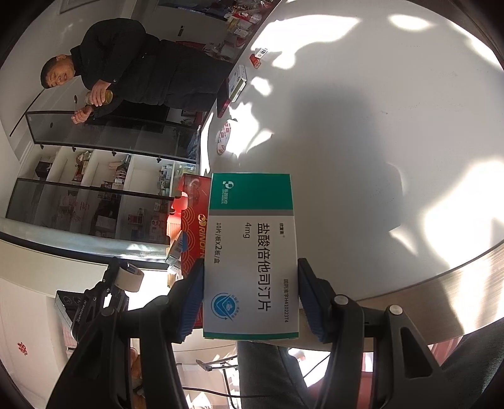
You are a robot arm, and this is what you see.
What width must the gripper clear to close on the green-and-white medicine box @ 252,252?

0.059 m

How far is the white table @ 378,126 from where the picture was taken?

0.125 m

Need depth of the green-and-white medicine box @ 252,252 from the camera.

0.119 m

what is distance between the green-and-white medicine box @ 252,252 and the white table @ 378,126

0.143 m

